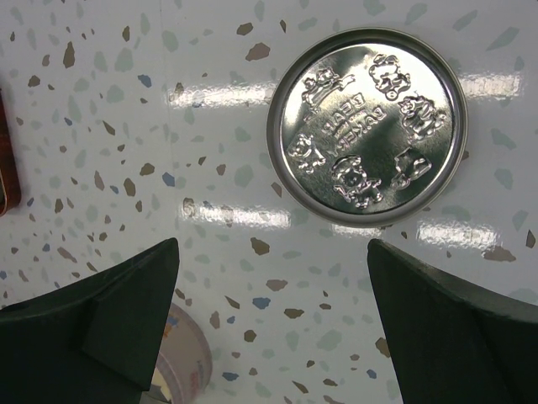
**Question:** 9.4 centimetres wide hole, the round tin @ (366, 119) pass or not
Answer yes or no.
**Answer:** no

